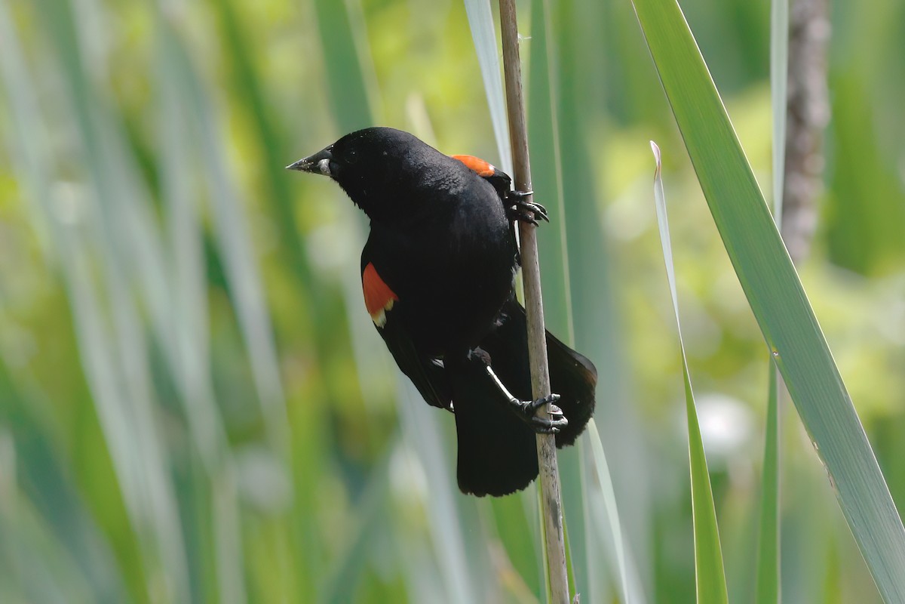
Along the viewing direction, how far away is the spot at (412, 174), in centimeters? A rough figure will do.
That's 62 cm.
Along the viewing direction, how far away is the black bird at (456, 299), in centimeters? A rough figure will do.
That's 60 cm.
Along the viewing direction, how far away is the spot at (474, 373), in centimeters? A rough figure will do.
That's 64 cm.
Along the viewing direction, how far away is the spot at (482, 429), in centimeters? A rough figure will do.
That's 62 cm.
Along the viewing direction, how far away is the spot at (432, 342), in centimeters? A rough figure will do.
That's 62 cm.
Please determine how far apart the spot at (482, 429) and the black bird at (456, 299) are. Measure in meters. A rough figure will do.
About 0.06 m apart.
